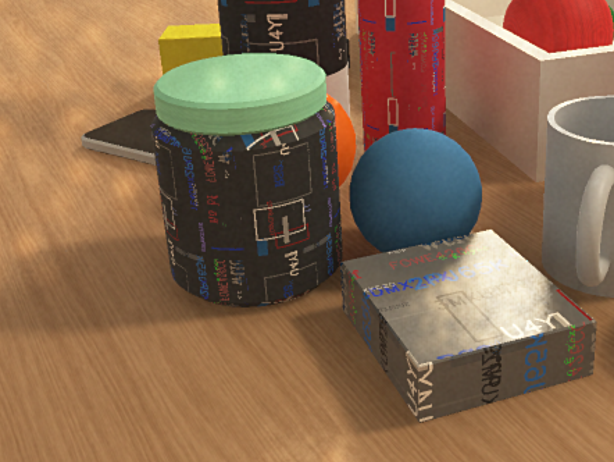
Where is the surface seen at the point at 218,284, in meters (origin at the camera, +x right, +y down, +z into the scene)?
(-0.040, 0.024, 0.426)

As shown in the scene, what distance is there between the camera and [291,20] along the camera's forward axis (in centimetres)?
59.2

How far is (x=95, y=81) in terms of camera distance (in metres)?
0.78

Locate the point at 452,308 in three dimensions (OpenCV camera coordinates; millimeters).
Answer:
(59, 31, 373)

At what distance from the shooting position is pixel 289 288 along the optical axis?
0.43 meters

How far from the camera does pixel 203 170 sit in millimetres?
401

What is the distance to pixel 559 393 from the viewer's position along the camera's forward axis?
362 millimetres

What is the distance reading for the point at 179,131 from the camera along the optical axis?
405 mm

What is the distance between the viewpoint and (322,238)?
16.98 inches

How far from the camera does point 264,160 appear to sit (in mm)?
397
